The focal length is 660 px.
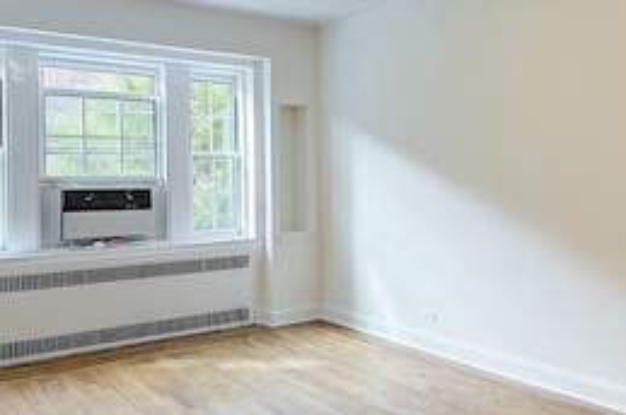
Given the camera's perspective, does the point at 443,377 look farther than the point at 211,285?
No

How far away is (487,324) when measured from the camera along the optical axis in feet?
14.3

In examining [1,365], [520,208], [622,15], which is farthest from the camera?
[1,365]

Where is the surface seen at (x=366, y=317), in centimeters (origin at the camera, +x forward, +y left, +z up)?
(557, -48, -92)

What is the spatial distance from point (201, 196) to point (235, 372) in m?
1.92

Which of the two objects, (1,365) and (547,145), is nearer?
(547,145)

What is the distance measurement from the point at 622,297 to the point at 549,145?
3.25 ft

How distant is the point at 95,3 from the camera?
16.7ft

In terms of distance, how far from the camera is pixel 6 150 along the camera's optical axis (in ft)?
16.7

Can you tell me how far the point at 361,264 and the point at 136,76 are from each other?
2446 millimetres

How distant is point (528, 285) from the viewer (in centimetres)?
402

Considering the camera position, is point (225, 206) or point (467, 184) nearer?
point (467, 184)

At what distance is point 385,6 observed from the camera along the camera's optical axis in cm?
519

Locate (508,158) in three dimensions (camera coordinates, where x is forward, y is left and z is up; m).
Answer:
(4.13, -1.29, 0.32)

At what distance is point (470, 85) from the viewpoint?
4415 mm

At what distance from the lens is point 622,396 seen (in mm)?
3473

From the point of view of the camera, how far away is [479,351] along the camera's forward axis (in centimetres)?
441

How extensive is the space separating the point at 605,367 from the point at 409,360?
147cm

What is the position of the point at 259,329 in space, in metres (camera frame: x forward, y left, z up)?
(5.81, 0.42, -1.04)

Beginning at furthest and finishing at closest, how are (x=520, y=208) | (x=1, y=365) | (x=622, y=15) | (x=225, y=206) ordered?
1. (x=225, y=206)
2. (x=1, y=365)
3. (x=520, y=208)
4. (x=622, y=15)

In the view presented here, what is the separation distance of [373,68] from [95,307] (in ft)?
9.41

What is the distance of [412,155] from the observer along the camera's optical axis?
4.97m

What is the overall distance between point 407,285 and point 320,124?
5.99 ft
